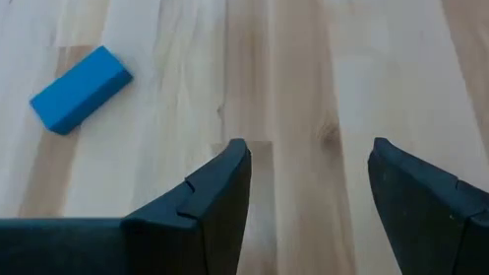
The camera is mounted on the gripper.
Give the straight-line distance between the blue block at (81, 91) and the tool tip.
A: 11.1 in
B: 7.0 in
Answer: B
